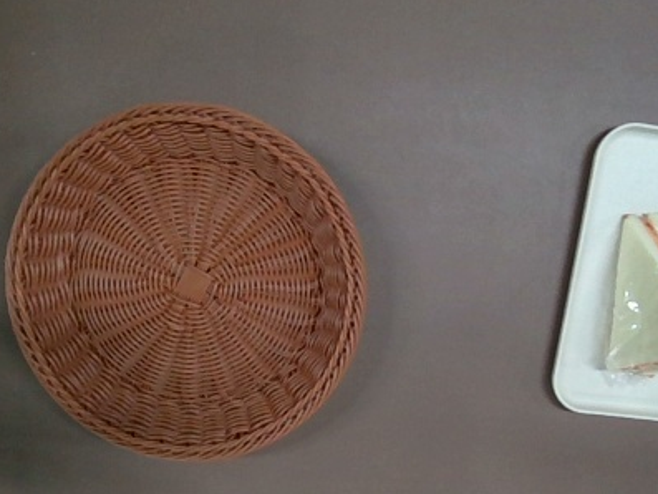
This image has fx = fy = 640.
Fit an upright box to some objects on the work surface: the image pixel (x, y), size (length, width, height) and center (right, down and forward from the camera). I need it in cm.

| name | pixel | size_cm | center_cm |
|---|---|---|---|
| round wicker basket | [184, 280] | [28.7, 28.5, 5.0] | [-11.8, 3.4, 55.7] |

